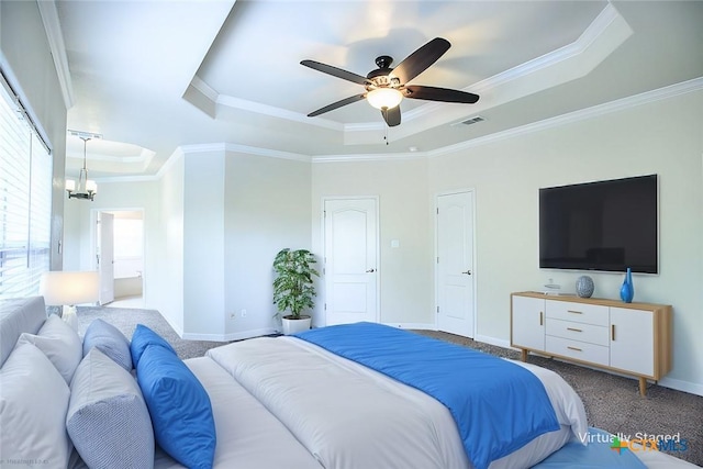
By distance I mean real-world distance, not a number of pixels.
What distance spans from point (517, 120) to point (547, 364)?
2.61 metres

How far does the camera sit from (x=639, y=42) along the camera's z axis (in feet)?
8.67

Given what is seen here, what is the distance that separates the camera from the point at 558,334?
3.73 metres

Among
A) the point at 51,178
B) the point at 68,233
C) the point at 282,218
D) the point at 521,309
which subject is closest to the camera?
the point at 51,178

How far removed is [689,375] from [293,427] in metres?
3.55

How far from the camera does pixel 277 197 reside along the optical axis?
5.62m

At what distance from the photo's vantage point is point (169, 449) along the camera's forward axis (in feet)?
4.31

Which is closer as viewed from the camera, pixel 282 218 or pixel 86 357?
pixel 86 357

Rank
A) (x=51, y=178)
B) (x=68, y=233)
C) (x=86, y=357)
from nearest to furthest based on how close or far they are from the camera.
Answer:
(x=86, y=357)
(x=51, y=178)
(x=68, y=233)

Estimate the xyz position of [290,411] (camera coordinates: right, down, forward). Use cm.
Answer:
(-25, 73, 160)

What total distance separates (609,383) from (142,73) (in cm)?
478

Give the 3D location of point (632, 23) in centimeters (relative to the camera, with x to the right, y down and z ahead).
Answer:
(178, -134, 246)

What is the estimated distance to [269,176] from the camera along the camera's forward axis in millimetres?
5574

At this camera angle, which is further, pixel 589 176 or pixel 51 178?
pixel 589 176

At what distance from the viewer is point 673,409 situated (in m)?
2.93

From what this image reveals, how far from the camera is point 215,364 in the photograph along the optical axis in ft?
7.71

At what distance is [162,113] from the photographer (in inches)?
159

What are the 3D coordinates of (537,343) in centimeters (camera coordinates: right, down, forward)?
(187, 110, 390)

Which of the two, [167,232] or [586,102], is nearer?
[586,102]

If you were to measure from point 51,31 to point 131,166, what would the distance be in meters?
5.27

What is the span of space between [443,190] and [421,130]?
3.79ft

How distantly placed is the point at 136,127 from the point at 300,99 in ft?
6.60

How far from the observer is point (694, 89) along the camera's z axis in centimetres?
324
